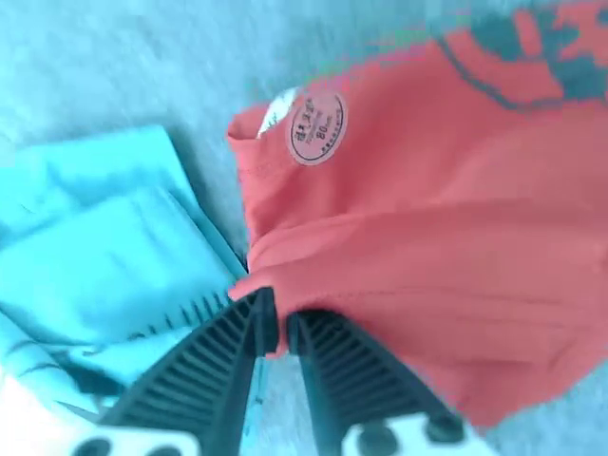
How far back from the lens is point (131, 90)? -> ~9.2 inches.
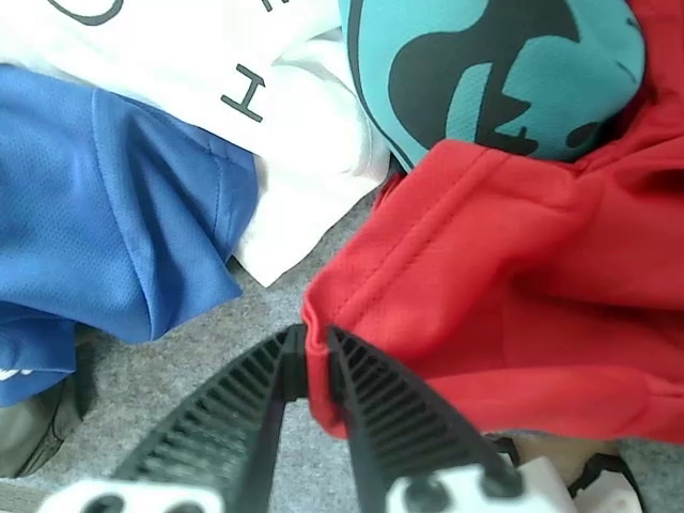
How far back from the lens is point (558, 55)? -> ~4.9 inches.
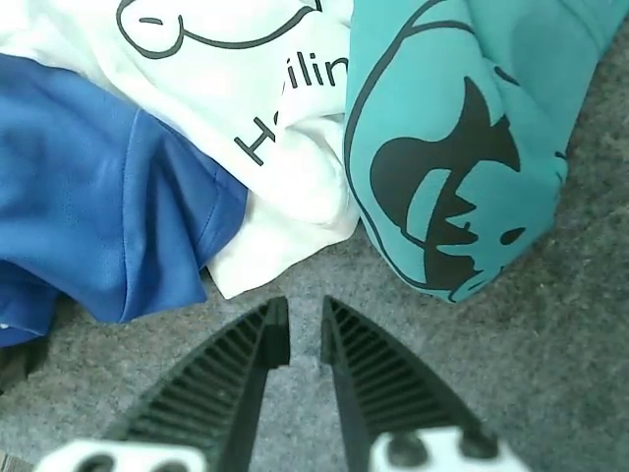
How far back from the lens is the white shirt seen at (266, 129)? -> ~8.4 inches.
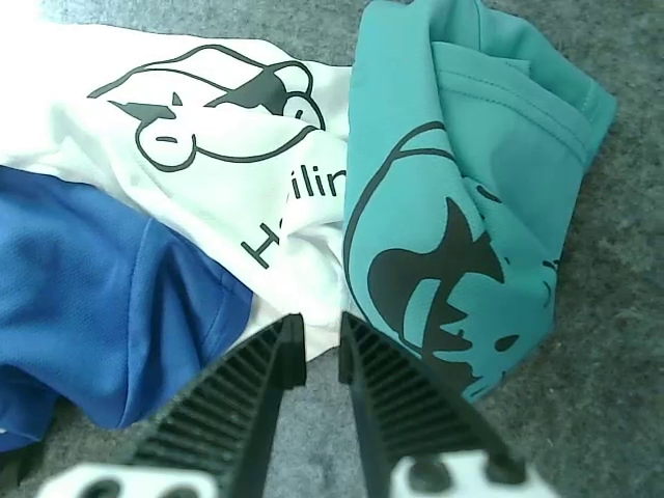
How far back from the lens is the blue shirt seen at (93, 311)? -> ~8.1 inches.
